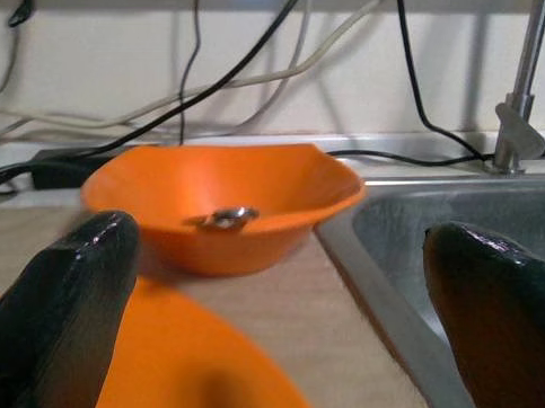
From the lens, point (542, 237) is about 51.4 cm away.
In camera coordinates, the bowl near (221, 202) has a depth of 37.7 cm.
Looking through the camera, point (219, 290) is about 27.4 cm away.
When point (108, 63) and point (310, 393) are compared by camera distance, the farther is point (108, 63).
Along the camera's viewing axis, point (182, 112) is 47.2 cm out.
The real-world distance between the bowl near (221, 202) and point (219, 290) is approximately 11.6 cm.
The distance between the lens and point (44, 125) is 48.3 cm.
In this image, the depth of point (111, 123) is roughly 48.2 cm.
